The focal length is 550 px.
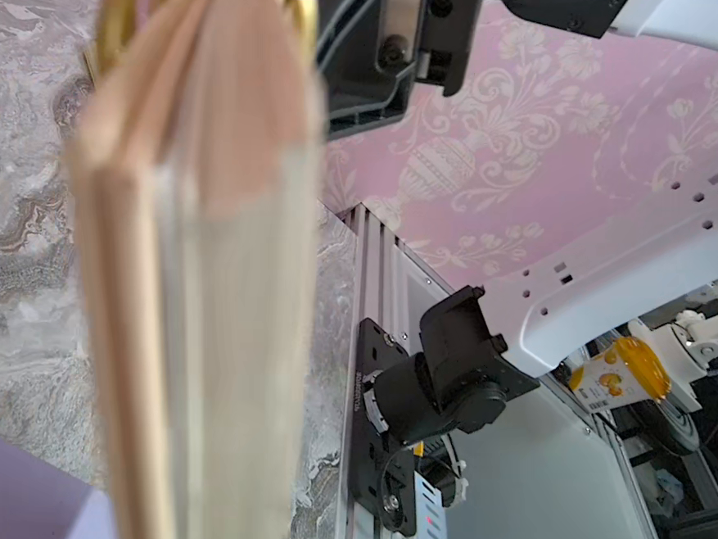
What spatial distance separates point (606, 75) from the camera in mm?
714

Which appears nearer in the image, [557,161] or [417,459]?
[417,459]

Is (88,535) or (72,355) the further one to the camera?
(72,355)

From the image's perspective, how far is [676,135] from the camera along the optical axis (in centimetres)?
75.5

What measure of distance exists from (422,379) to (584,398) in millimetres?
579

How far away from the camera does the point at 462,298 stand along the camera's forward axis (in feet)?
1.759

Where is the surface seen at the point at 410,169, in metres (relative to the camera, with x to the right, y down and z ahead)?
(0.063, -0.130, 0.786)

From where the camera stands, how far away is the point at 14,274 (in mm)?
328

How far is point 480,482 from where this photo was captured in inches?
26.23

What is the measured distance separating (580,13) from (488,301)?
0.959 ft

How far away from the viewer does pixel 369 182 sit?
0.801 m

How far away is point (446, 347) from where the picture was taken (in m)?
0.522

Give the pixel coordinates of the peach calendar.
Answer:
(191,271)

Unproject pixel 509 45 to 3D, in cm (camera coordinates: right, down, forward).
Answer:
(16.7, -24.8, 69.2)

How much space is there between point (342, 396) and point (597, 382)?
0.598 m

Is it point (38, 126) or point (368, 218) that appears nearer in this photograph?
point (38, 126)

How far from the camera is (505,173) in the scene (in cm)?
78.8

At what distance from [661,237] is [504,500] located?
34.9 centimetres
